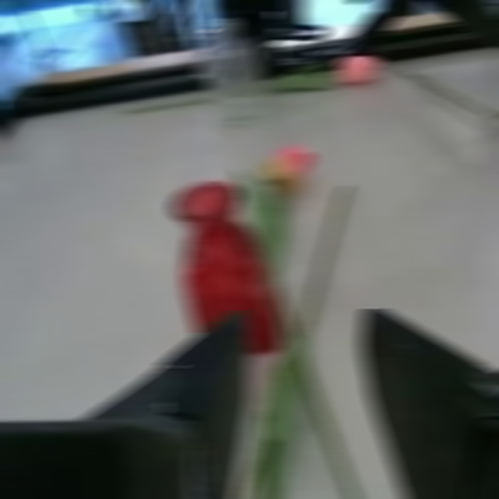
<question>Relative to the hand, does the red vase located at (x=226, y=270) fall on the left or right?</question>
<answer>left</answer>
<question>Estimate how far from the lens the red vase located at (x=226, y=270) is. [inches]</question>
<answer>10.4 inches</answer>
